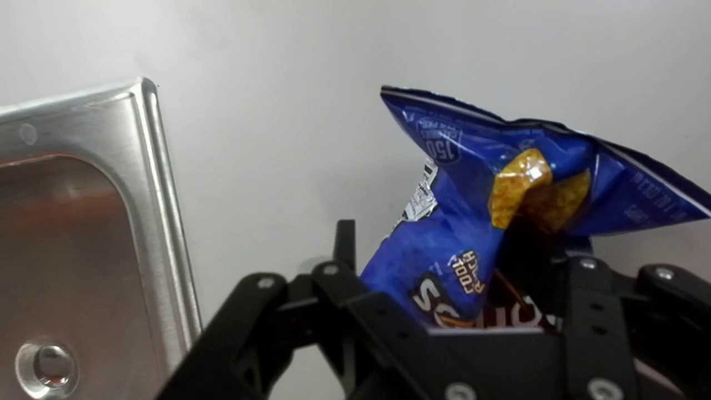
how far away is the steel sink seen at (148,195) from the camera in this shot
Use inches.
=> 9.6 in.
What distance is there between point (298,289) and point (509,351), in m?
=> 0.060 m.
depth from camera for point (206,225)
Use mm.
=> 244 mm.
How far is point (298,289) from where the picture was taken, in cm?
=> 12.0 cm.
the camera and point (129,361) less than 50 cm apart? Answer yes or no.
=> Yes.
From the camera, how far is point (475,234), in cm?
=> 17.0 cm.
